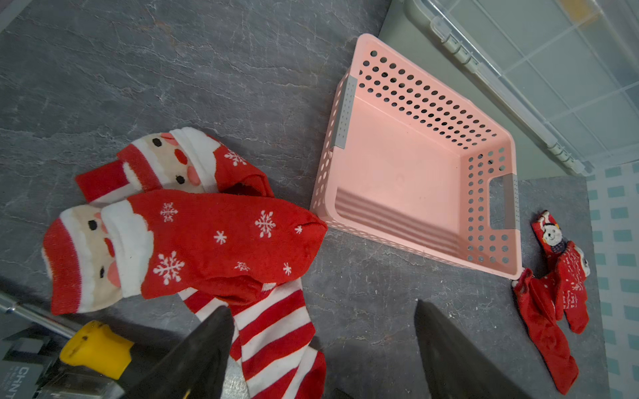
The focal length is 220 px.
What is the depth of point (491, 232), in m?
0.333
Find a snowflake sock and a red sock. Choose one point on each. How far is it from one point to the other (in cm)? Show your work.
Snowflake sock: at (78, 254), depth ≈ 17.6 cm
Red sock: at (544, 331), depth ≈ 41.5 cm
Gap in the image plane ≈ 63.7 cm
Depth gap = 41.5 - 17.6 = 23.9 cm
Distance = sqrt(gap in the image plane^2 + depth gap^2) = sqrt(63.7^2 + 23.9^2) = 68.0 cm
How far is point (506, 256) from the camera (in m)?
0.307
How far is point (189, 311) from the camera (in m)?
0.211
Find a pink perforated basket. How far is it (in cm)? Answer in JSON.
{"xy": [416, 153], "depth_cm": 36.4}
